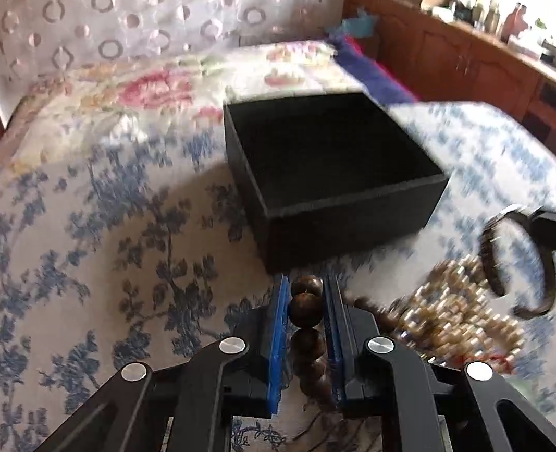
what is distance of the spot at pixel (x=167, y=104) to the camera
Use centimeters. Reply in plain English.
From the lens, the spot at pixel (x=167, y=104) is about 92.1 centimeters away.
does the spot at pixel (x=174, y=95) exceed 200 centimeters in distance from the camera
no
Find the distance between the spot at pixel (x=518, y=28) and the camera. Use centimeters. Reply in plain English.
Relative to the camera, the spot at pixel (x=518, y=28) sits at a depth of 98.8 centimeters.
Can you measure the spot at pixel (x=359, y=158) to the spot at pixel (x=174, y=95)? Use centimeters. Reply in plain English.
The Euclidean distance from the spot at pixel (x=359, y=158) to the spot at pixel (x=174, y=95) measures 88.4 centimeters.
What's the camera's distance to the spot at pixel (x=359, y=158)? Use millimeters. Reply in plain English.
The camera is separated from the spot at pixel (x=359, y=158) by 275 millimeters.
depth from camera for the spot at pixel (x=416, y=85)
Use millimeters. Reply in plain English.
From where the picture was taken, the spot at pixel (x=416, y=85) is about 1541 millimeters away.
